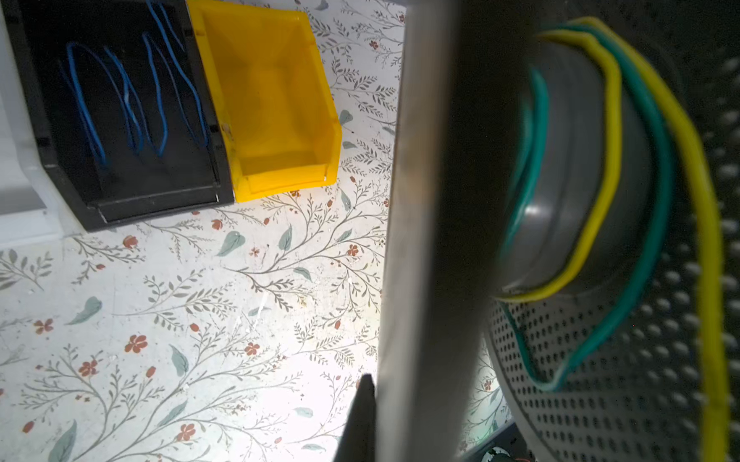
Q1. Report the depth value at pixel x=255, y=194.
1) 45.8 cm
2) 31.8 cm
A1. 2

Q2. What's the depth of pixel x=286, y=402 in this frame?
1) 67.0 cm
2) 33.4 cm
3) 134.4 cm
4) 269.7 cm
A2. 2

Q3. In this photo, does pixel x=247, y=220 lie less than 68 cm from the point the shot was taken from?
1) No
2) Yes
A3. 2

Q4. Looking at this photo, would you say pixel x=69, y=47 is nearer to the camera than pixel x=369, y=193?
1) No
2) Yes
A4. 2

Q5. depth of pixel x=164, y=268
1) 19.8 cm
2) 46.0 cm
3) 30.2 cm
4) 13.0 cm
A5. 3

